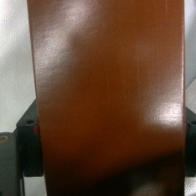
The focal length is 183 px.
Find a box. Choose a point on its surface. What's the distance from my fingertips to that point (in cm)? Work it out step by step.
Where the fingertips would meet: at (102, 112), depth ≈ 11.4 cm
Box: at (110, 96), depth ≈ 6.7 cm
Ahead = object depth − fingertip depth = 6.7 − 11.4 = -4.7 cm
Right of the fingertips ≈ -0.1 cm
Down from the fingertips ≈ -0.9 cm
Distance = √(ahead² + right² + down²) = √((-4.7)² + (-0.1)² + (-0.9)²) = 4.8 cm
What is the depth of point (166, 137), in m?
0.069
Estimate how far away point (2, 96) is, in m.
0.125
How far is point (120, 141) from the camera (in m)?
0.070
